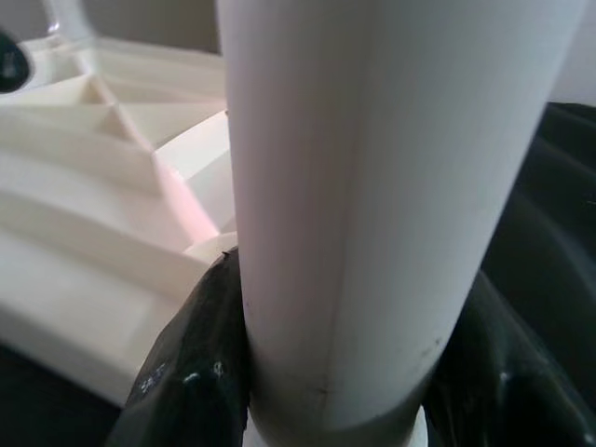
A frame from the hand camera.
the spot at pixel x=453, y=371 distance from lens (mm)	62
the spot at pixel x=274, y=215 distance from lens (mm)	53
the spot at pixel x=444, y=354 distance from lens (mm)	64
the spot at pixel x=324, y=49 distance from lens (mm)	46
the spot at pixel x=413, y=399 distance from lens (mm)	64
